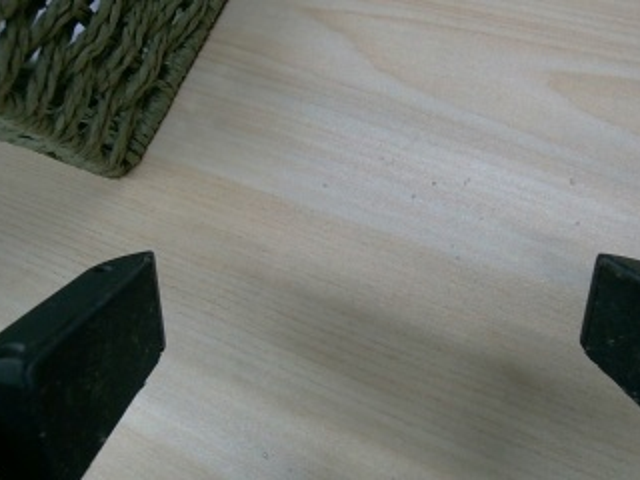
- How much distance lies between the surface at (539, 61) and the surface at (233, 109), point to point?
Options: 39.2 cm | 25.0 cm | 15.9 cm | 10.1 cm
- 10.1 cm
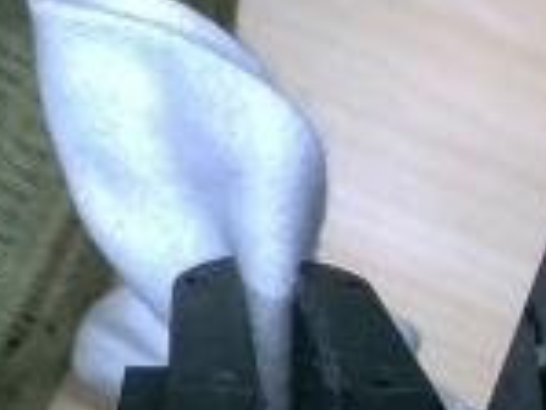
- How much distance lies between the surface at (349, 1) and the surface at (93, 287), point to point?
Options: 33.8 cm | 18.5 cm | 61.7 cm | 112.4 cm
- 18.5 cm
